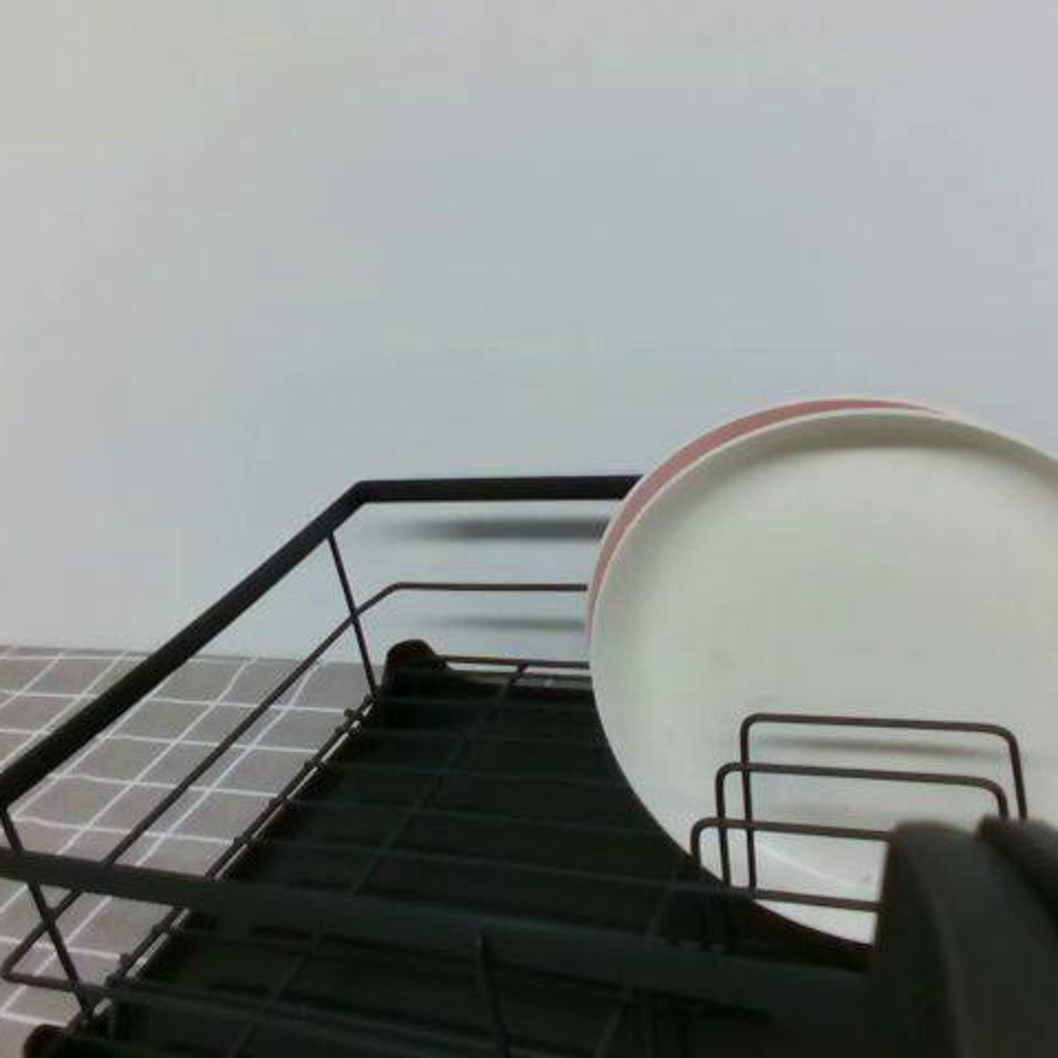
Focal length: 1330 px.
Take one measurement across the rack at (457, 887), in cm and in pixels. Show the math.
Actual span: about 33.4 cm
Opposite edges: (9, 765), (1021, 765)
Apparent span = 1021 - 9 = 1012 px
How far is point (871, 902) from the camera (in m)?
0.424
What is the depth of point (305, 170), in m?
0.613
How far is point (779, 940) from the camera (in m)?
0.451
